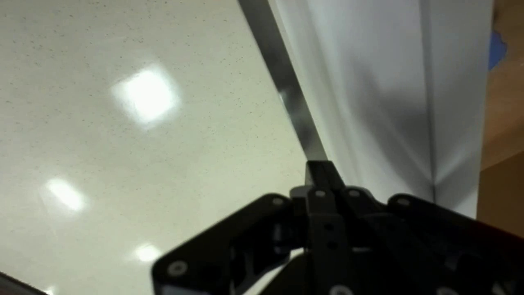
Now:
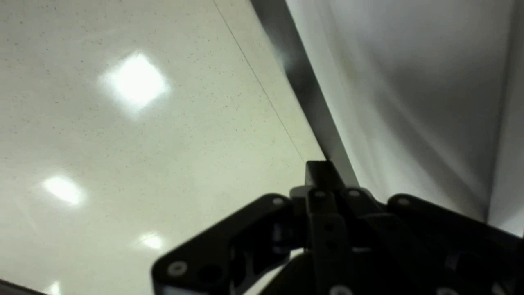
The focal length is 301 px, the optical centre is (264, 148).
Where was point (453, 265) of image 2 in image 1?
on the gripper
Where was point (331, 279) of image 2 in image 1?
on the gripper
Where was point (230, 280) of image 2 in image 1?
on the gripper
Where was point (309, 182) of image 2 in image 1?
on the gripper
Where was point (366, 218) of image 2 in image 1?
on the gripper
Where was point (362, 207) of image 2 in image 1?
on the gripper
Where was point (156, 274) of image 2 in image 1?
on the gripper
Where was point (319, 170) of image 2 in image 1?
on the gripper
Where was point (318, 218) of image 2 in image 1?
on the gripper
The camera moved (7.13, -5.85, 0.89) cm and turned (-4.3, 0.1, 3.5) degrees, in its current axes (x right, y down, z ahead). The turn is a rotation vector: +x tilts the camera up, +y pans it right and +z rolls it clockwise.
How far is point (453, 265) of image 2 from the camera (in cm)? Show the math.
Match in image 1: it moves with the camera, so can't triangulate
Depth by eye ≈ 10.3 cm
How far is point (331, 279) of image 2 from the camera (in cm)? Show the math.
Match in image 1: it moves with the camera, so can't triangulate
Depth by eye ≈ 7.3 cm
